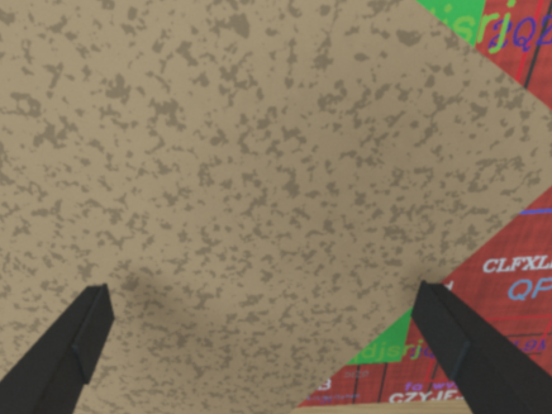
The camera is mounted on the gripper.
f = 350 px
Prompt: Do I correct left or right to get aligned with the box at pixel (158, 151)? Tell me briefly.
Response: Left!

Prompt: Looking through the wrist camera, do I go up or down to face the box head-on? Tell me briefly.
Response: Head up to aim at the box.

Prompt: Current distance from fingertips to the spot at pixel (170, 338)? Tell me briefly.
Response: The fingertips are 5.8 cm from the spot at pixel (170, 338).

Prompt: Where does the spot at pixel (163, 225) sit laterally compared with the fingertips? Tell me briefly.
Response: For the spot at pixel (163, 225): 3.5 cm left.

